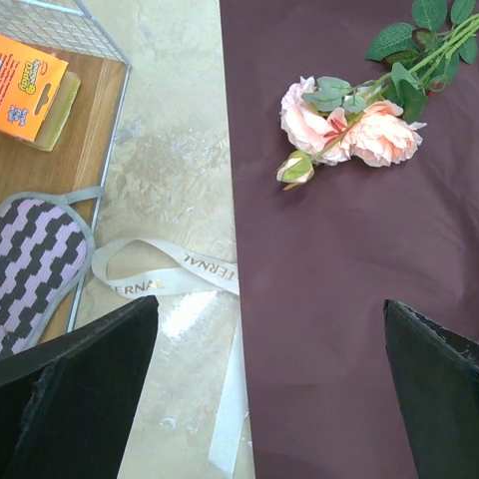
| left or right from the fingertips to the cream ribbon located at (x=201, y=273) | left |
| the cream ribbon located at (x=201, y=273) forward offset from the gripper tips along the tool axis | 0.132 m |
